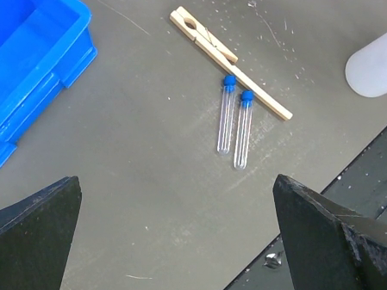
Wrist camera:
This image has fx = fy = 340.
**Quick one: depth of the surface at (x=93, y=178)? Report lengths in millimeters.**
about 351 mm

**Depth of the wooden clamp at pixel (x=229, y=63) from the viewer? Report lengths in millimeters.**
about 377 mm

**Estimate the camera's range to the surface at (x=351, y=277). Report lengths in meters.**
about 0.085 m

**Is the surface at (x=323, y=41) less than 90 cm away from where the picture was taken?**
yes

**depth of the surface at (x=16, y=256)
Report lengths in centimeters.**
about 9.0 cm

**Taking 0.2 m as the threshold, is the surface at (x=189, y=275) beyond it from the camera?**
yes

